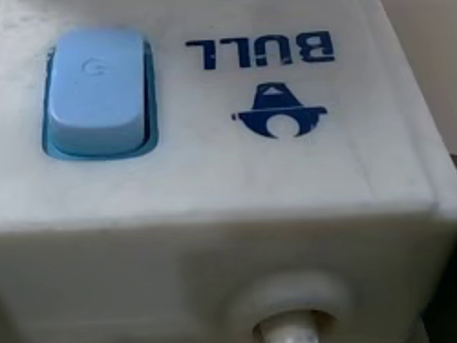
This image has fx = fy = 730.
How much jaw opening does the pale blue switch at (95,97) require? A rough figure will do. Tell me briefly. Close to 1cm.
